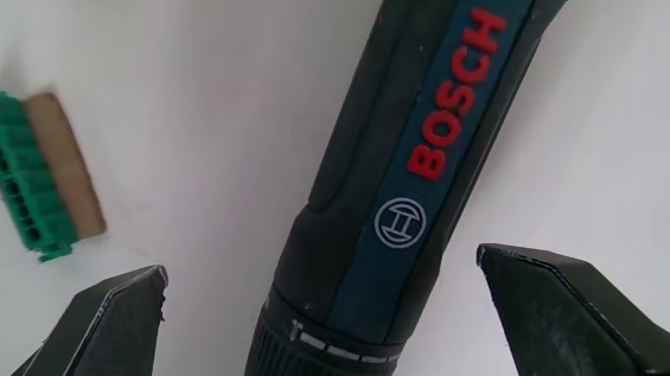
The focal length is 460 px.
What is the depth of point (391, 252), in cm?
10.2
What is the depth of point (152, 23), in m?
0.123
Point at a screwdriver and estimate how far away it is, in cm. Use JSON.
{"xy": [454, 37], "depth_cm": 9.1}
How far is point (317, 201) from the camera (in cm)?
10.8
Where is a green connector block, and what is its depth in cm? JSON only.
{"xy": [14, 159], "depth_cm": 12.7}
